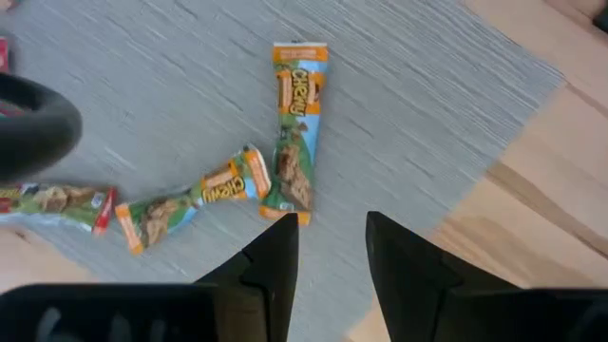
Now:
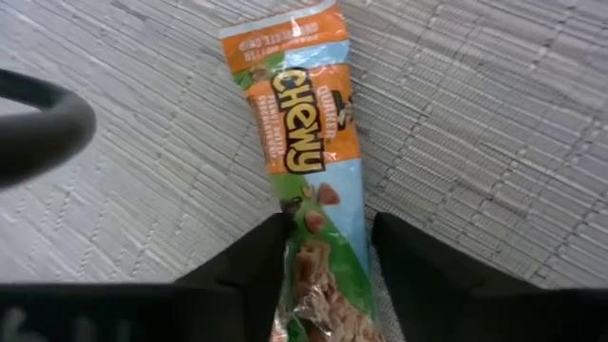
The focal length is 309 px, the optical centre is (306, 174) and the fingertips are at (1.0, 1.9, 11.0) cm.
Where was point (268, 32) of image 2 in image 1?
[294, 49]
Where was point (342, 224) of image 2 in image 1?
[307, 140]
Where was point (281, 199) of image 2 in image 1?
[282, 124]
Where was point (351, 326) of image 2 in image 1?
[300, 182]
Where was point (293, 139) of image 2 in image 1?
[294, 99]
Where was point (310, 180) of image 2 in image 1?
[297, 119]
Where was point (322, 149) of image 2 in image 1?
[305, 107]
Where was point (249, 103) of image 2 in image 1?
[278, 77]
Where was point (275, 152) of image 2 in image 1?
[285, 103]
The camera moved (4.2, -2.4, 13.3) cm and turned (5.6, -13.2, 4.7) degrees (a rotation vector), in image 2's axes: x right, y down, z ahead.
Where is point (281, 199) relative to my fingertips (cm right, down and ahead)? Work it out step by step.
In image 1: (282, 124)
Lens distortion: small
With the camera's turn undone = (282, 124) rotated by (-5.6, 13.2, -4.7) degrees = (351, 154)
Parallax in x = 351 - 281 = 70 px
Pixels from centre = 351 - 306 = 45 px
Depth = (focal length · move right - pixels from centre · move ahead) / parallax = (309 · 4.2 - 45 · 13.3) / 70 = (1297.8 - 598.5) / 70 = 699.3 / 70 = 10.0 cm
Right of the camera = (x - centre x) · depth / focal length = (281 - 306) · 10.0 / 309 = -0.8 cm
Down from the camera = (y - centre y) · depth / focal length = (199 - 174) · 10.0 / 309 = 0.8 cm
From the fingertips = (right, down, depth) - fingertips = (-0.8, 0.8, 10.0) - (1.0, 1.9, 11.0) = (-1.8, -1.1, -1.0) cm
Is that point where the fingertips would close? maybe
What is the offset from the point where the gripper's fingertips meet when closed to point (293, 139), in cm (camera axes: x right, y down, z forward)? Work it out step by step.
In image 1: (294, 99)
Lens distortion: small
With the camera's turn undone = (294, 99) rotated by (-5.6, 13.2, -4.7) degrees = (361, 128)
Parallax in x = 361 - 293 = 68 px
Pixels from centre = 361 - 306 = 55 px
Depth = (focal length · move right - pixels from centre · move ahead) / parallax = (309 · 4.2 - 55 · 13.3) / 68 = (1297.8 - 731.5) / 68 = 566.3 / 68 = 8.3 cm
Right of the camera = (x - centre x) · depth / focal length = (293 - 306) · 8.3 / 309 = -0.3 cm
Down from the camera = (y - centre y) · depth / focal length = (139 - 174) · 8.3 / 309 = -0.9 cm
From the fingertips = (right, down, depth) - fingertips = (-0.3, -0.9, 8.3) - (1.0, 1.9, 11.0) = (-1.3, -2.8, -2.7) cm
Is that point where the fingertips would close? no
